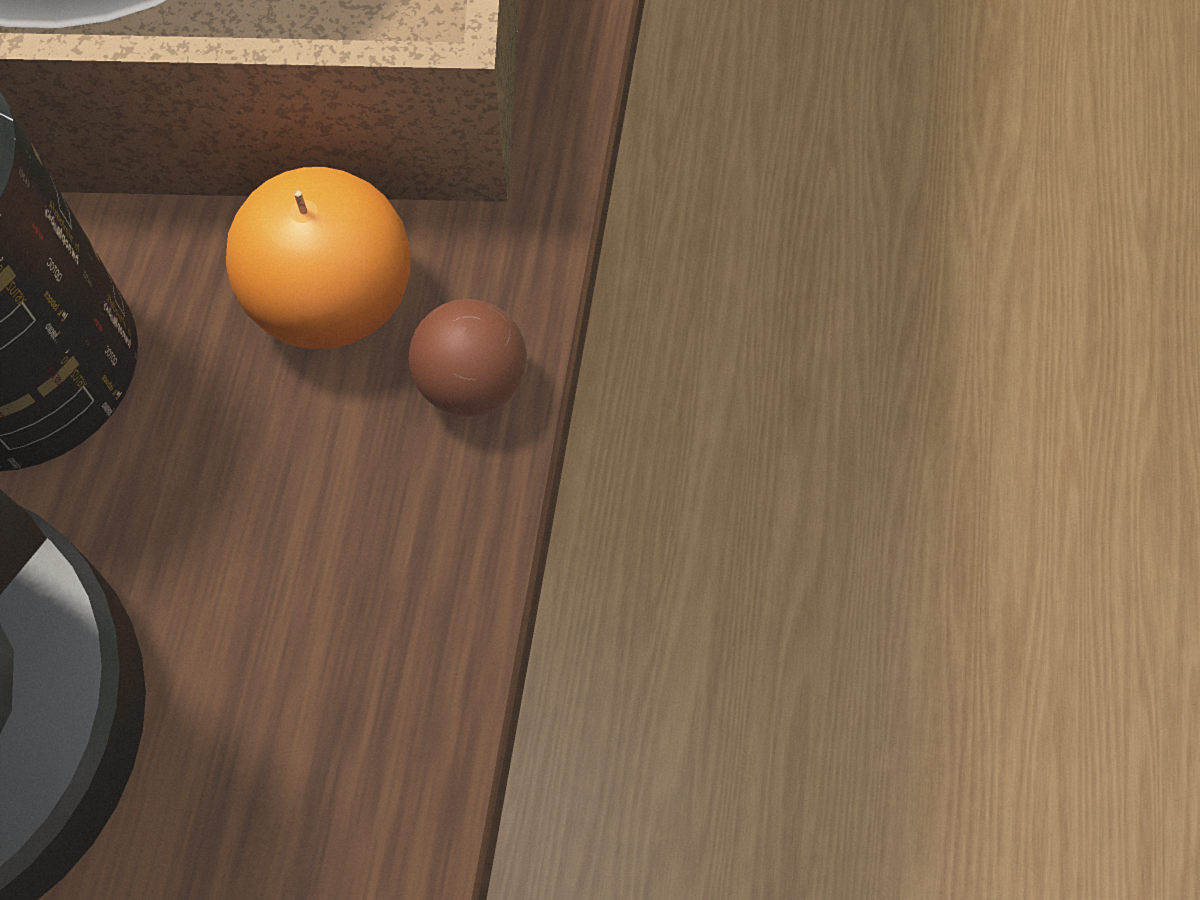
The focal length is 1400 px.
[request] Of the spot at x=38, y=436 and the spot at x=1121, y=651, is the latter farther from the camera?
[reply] Yes.
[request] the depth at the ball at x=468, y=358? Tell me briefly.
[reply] Maybe 17.9 inches.
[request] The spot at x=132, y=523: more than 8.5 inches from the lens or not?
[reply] Yes.
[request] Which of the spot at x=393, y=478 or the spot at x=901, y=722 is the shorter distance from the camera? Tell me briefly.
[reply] Closer: the spot at x=393, y=478
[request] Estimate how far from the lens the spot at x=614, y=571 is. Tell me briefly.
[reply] It's roughly 43.4 inches from the lens.
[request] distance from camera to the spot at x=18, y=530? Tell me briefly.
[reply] About 13.2 inches from the camera.
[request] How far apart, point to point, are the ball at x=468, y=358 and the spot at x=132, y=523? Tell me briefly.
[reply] ~5.0 inches
